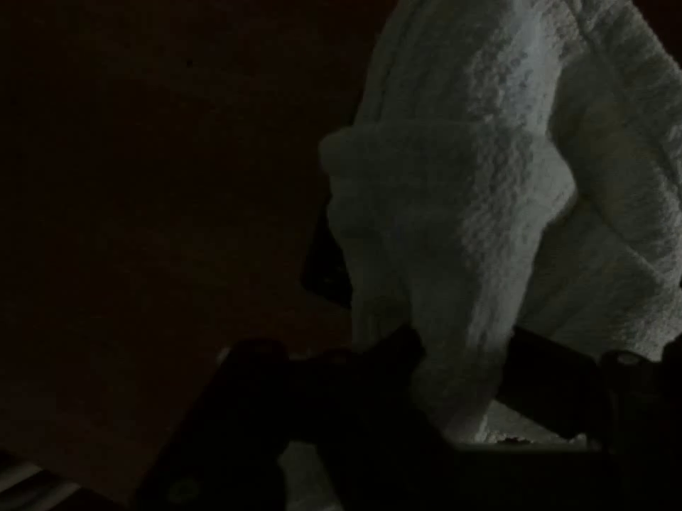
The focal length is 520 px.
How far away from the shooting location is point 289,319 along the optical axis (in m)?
0.361

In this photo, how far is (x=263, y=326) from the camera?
369 millimetres

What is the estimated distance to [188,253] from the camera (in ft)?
1.232

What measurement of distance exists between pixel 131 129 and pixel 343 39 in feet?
0.538

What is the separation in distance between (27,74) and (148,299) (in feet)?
0.606

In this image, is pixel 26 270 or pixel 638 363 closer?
pixel 638 363

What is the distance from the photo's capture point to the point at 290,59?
0.318 metres

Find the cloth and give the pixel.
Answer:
[459, 184]

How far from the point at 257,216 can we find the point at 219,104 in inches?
2.98

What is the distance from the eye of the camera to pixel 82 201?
39.6 cm

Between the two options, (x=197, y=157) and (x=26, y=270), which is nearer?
(x=197, y=157)

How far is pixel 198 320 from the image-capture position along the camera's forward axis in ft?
1.268

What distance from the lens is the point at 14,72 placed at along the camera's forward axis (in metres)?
0.388

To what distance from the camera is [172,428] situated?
1.377 ft

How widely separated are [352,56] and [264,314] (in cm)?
18.0

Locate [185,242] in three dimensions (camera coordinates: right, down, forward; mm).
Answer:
(-110, -9, 374)

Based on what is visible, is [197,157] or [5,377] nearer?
[197,157]

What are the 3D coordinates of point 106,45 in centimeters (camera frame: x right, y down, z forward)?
(-15.8, -14.2, 35.7)
